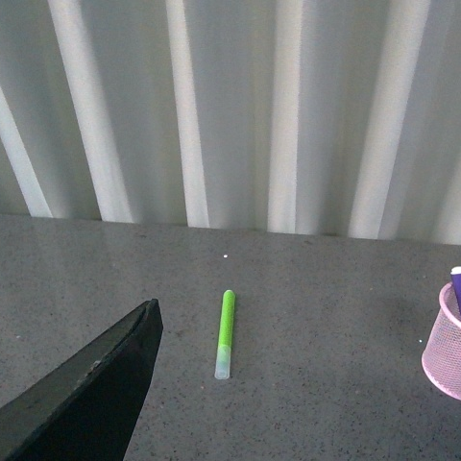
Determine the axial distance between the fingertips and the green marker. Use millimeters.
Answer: 249 millimeters
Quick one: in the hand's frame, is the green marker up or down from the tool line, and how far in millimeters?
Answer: 257 millimeters down
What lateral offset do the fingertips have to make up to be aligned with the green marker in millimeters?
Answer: 69 millimeters left
